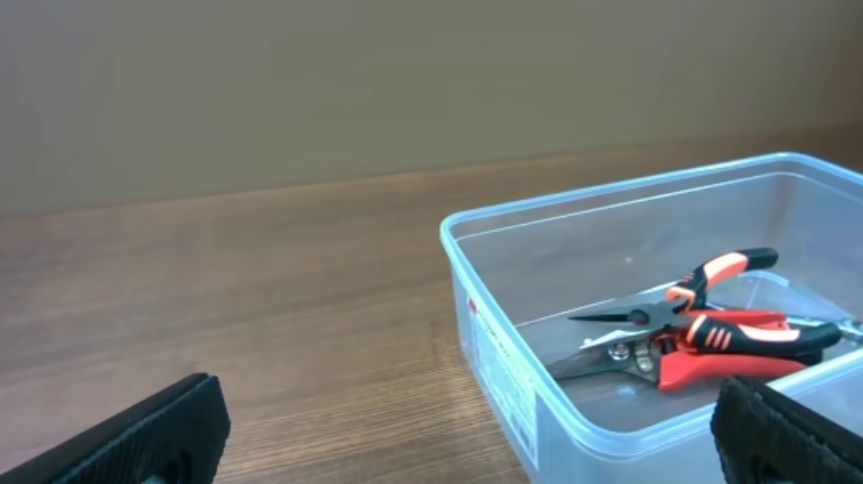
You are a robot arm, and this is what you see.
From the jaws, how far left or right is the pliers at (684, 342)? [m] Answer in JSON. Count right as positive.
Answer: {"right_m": 0.135}
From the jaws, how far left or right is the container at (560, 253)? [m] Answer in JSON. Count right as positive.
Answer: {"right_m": 0.060}
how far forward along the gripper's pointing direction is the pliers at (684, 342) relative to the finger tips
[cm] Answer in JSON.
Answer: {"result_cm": 19.4}
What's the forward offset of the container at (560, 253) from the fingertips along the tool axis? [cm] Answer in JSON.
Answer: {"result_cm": 24.9}
